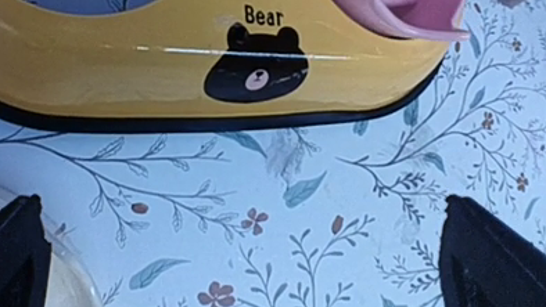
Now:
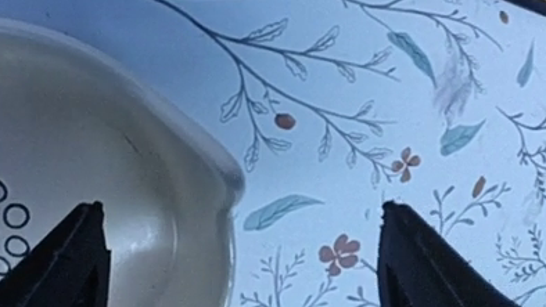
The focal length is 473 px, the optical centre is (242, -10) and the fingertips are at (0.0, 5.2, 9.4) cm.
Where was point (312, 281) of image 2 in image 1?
out of view
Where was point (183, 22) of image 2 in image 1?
[49, 155]
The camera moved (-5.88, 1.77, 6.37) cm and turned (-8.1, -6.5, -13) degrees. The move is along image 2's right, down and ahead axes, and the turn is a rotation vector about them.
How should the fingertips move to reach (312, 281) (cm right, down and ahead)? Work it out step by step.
Same point in image 1: out of view, so can't triangulate
Depth by eye ≈ 16.0 cm
Right of the camera ≈ 2.8 cm
Down from the camera ≈ 11.4 cm
Offset = (right, down, depth) - fingertips = (2.8, 11.4, 16.0) - (0.0, 5.2, 9.4) = (2.8, 6.2, 6.6) cm
Would closing now pinch that exact spot? no
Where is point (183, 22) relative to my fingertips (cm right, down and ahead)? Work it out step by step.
Same point in image 1: (49, 155)
Lens distortion: too large to triangulate
Depth by eye ≈ 15.1 cm
Right of the camera = (x - centre x) × depth / focal length = (183 - 242) × 15.1 / 473 = -1.9 cm
Down from the camera = (y - centre y) × depth / focal length = (22 - (-10)) × 15.1 / 473 = 1.0 cm
Offset = (right, down, depth) - fingertips = (-1.9, 1.0, 15.1) - (0.0, 5.2, 9.4) = (-1.9, -4.2, 5.7) cm
Would closing now pinch that exact spot? no
